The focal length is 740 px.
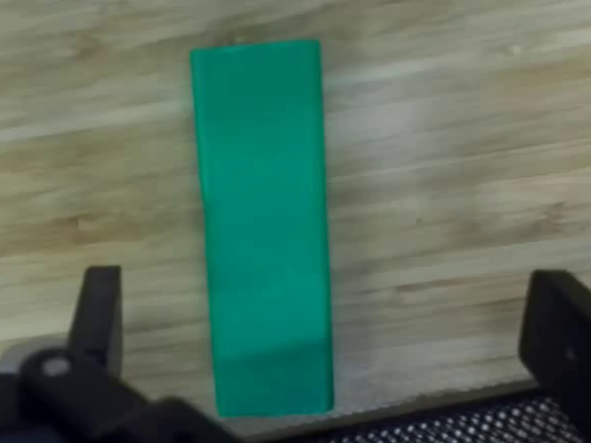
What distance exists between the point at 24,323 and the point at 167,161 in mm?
58

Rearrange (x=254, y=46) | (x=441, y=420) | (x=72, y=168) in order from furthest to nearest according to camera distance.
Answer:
1. (x=441, y=420)
2. (x=72, y=168)
3. (x=254, y=46)

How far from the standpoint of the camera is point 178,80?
0.582ft

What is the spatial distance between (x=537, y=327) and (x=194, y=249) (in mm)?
80

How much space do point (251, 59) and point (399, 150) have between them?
47 millimetres

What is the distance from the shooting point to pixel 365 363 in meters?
0.199

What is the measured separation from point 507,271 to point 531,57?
0.053 m

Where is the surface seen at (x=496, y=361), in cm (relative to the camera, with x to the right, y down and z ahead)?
(5.1, 3.6, 20.2)

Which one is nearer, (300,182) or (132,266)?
(300,182)

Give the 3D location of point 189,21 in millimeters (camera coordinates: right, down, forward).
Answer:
(-25, -48, 175)

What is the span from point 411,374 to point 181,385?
2.37 inches

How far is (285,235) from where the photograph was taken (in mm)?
169

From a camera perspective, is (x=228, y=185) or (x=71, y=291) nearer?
(x=228, y=185)

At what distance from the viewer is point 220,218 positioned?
0.550ft

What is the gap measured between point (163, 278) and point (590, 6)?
0.396 feet

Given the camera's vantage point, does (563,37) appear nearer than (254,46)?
No

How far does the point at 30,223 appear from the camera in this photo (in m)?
0.182

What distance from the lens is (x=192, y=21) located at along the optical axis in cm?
17.5

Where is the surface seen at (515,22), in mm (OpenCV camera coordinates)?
(51, -47, 182)

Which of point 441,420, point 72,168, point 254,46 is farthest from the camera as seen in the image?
point 441,420

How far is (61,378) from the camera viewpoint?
108 mm

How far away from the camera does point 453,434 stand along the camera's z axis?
0.660 feet

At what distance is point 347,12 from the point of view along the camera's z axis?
0.583ft
